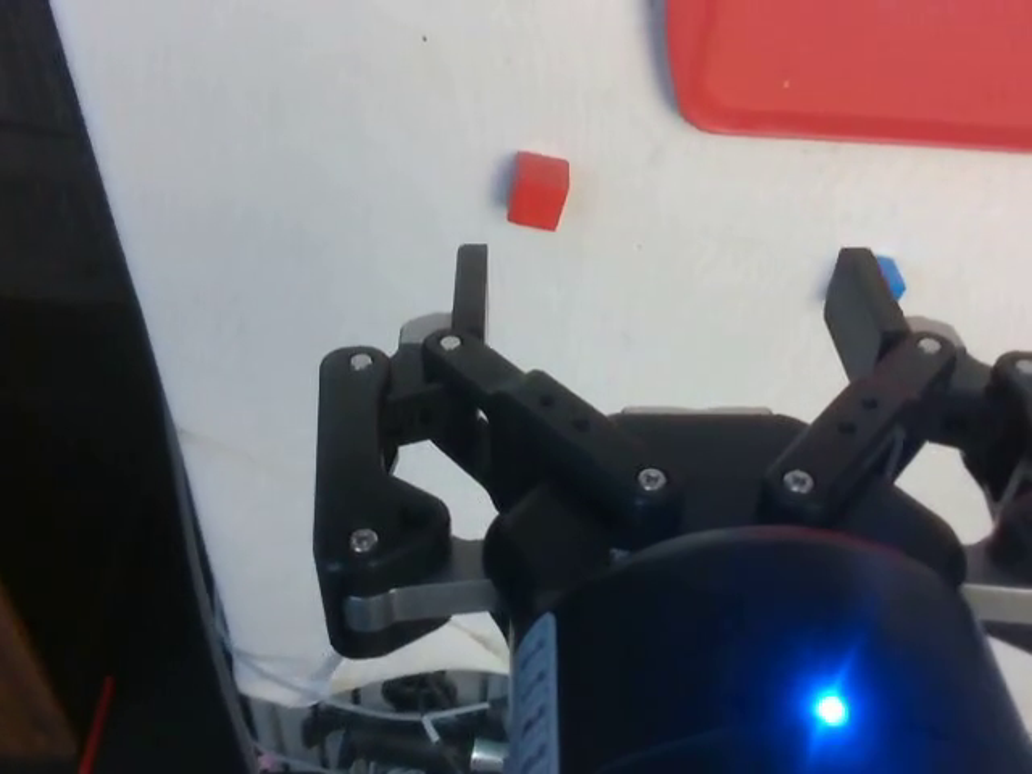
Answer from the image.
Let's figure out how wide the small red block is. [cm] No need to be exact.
3 centimetres
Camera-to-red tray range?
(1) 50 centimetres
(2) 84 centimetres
1
